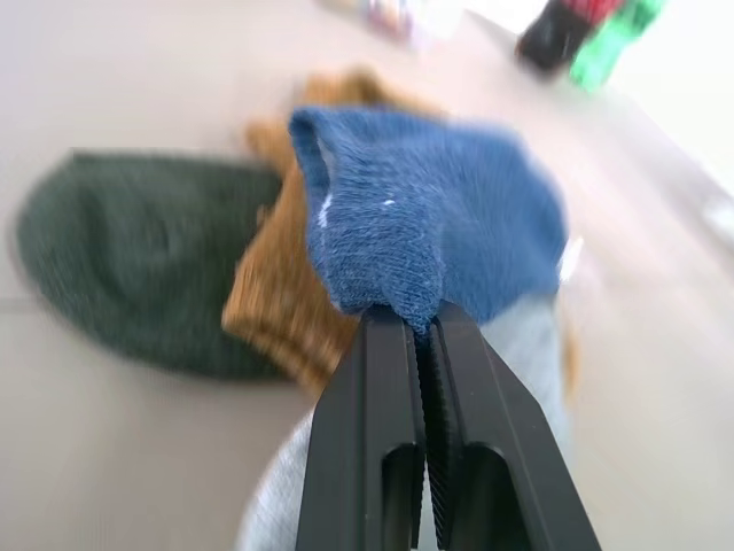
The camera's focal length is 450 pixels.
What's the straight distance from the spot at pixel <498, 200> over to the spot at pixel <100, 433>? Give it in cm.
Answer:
12.8
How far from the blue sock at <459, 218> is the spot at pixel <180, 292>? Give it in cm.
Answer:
8.1
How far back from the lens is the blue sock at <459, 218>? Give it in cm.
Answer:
12.2
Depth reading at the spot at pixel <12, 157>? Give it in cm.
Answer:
14.2
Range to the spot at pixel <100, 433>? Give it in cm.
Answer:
10.5
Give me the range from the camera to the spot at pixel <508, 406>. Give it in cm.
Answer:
6.5
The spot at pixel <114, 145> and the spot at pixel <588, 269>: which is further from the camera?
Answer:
spot at pixel <588, 269>
